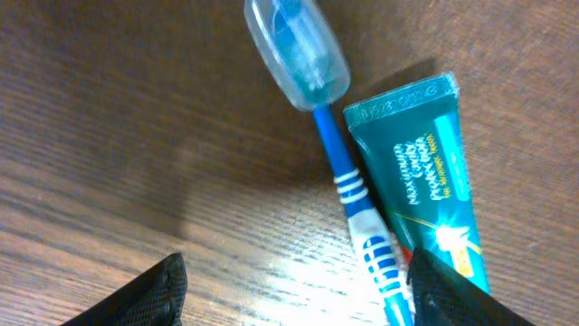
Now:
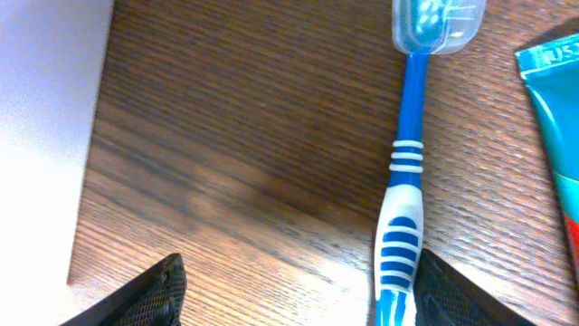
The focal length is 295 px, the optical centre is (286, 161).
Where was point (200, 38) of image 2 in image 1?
[71, 82]
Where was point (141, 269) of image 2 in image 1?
[28, 315]
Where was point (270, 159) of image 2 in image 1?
[155, 197]
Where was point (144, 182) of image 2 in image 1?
[23, 227]
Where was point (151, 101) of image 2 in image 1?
[22, 145]
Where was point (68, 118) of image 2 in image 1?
out of view
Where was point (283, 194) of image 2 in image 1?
[171, 228]
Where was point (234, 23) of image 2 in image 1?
[106, 68]
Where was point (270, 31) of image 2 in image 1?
[143, 77]
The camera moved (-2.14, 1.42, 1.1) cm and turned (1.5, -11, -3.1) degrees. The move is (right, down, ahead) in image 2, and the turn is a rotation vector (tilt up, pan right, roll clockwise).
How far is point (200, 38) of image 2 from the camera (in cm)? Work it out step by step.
Match in image 1: (71, 82)
Lens distortion: small
Corrected for the turn = (71, 82) rotated by (-1.5, 11, 3.1) degrees = (153, 89)
Disparity in y = 89 - 38 = 51 px
Pixels from centre = 89 - 161 = -72 px
Depth = (focal length · move down - pixels from centre · move ahead) / disparity = (295 · 1.42 - (-72) · 1.1) / 51 = (418.9 - (-79.2)) / 51 = 498.1 / 51 = 9.8 cm
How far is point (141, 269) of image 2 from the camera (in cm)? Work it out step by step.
Match in image 1: (28, 315)
Lens distortion: small
Corrected for the turn = (28, 315) rotated by (-1.5, 11, 3.1) degrees = (105, 293)
Disparity in x = 105 - 141 = -36 px
Pixels from centre = 105 - 286 = -181 px
Depth = (focal length · move right - pixels from centre · move ahead) / disparity = (295 · (-2.14) - (-181) · 1.1) / (-36) = (-631.3 - (-199.1)) / (-36) = -432.2 / (-36) = 12.0 cm
